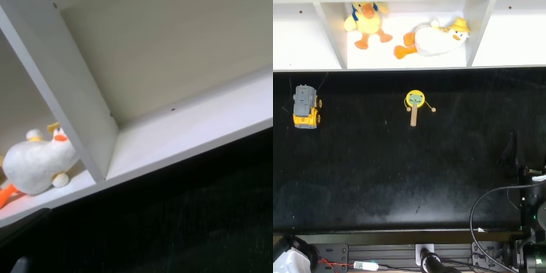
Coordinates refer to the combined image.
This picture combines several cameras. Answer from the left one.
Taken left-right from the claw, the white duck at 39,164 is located 18.9 cm to the left.
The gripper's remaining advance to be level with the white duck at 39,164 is 20.6 cm.
